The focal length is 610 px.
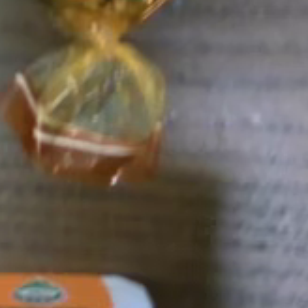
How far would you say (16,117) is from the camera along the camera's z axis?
76mm

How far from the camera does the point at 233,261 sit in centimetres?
9.1

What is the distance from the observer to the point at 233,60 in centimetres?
8.5

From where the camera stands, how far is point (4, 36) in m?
0.078

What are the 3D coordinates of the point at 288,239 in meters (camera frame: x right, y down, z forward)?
(0.018, 0.012, 0.092)

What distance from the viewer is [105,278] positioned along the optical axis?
0.087 meters

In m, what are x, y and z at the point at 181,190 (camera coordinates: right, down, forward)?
(0.003, 0.005, 0.087)

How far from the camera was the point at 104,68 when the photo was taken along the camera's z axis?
0.075 metres

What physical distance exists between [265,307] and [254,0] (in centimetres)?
4.2

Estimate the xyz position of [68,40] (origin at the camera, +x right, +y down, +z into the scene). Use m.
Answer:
(-0.011, -0.015, 0.080)

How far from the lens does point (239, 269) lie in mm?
91

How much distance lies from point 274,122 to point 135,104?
2.1 cm

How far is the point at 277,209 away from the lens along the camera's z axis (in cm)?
9.0

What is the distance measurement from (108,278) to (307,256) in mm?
28

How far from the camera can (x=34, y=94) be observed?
74 millimetres
